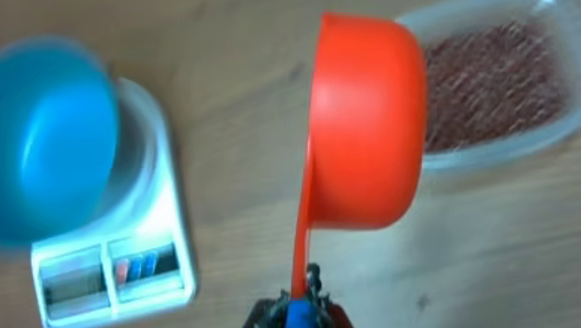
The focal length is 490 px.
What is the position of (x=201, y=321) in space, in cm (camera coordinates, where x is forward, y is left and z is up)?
(43.6, 7.7, -13.7)

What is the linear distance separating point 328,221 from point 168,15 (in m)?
0.438

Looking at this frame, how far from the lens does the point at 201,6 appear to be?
0.491 m

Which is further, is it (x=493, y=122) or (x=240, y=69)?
(x=240, y=69)

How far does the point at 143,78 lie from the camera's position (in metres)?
0.494

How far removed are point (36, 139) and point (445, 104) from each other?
1.212ft

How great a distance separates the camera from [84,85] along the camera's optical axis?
447mm

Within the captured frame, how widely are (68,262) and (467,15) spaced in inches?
15.93

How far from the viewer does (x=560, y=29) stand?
0.335 metres

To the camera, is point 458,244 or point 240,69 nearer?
point 458,244

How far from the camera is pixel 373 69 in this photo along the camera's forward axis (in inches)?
4.14

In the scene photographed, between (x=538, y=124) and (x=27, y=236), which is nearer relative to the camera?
(x=538, y=124)

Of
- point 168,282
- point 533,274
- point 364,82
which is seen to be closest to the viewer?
point 364,82

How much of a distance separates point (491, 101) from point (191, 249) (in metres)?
0.286

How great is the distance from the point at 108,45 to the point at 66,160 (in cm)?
13.3

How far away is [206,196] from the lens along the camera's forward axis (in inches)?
17.88

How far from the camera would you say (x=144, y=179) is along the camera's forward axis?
0.436m

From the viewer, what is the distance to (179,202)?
0.444m

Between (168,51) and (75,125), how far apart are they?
114mm

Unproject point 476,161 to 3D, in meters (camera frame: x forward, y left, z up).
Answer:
(0.330, -0.128, 0.002)

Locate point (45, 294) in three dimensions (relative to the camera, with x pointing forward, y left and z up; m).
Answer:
(0.462, 0.225, -0.119)

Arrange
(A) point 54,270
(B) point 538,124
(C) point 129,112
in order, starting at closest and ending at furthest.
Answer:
(B) point 538,124, (C) point 129,112, (A) point 54,270

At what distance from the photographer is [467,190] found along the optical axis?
392 mm
